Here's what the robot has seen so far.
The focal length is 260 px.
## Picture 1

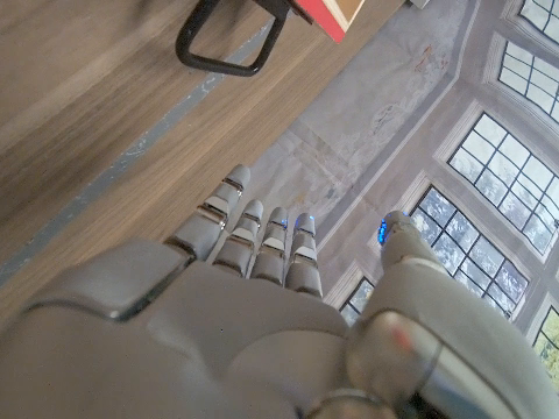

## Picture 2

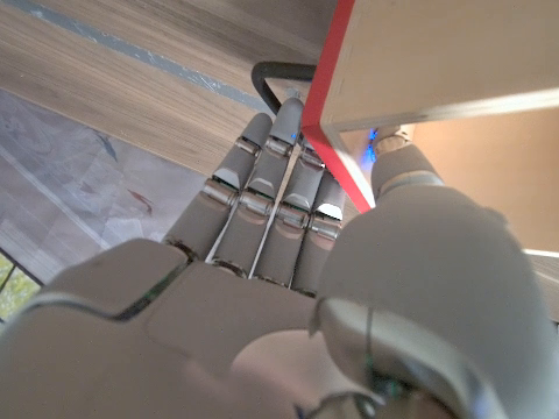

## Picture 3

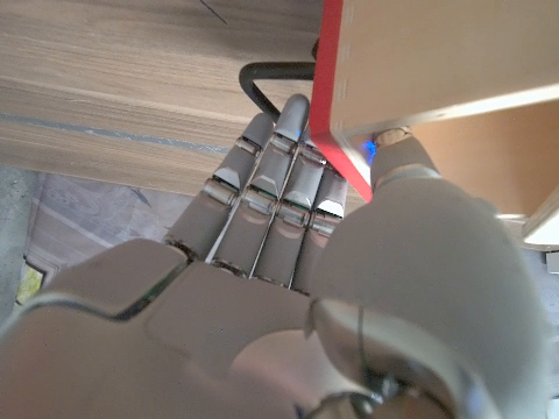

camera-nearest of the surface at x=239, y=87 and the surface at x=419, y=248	The surface at x=419, y=248.
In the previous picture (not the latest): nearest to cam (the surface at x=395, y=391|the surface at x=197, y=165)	The surface at x=395, y=391.
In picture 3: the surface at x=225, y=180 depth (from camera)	110mm.
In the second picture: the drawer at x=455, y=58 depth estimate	74mm.
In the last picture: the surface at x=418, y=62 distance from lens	75mm.
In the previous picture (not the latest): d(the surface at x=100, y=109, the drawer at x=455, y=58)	468mm.
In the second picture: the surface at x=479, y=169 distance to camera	152mm.
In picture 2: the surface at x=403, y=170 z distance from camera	84mm.
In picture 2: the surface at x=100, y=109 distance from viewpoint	401mm.
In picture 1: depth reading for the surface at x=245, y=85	317mm.
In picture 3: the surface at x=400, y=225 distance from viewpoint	55mm.
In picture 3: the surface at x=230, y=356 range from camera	55mm.
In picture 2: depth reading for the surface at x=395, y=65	84mm.
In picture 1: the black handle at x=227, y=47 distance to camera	249mm.
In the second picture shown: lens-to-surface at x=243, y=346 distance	58mm.
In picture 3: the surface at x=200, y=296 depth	65mm.
